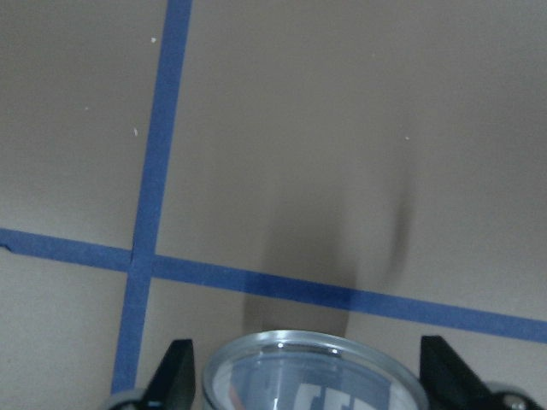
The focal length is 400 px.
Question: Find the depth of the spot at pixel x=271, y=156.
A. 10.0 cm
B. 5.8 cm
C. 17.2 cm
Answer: C. 17.2 cm

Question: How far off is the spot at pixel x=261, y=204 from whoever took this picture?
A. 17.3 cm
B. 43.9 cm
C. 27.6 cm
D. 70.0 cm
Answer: A. 17.3 cm

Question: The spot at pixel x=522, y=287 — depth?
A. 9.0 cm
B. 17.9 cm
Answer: B. 17.9 cm

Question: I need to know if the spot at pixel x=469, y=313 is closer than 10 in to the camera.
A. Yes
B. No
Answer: A. Yes

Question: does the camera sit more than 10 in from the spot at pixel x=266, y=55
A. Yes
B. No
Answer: B. No

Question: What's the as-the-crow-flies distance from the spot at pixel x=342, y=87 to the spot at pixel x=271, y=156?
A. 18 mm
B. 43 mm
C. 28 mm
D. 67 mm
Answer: B. 43 mm

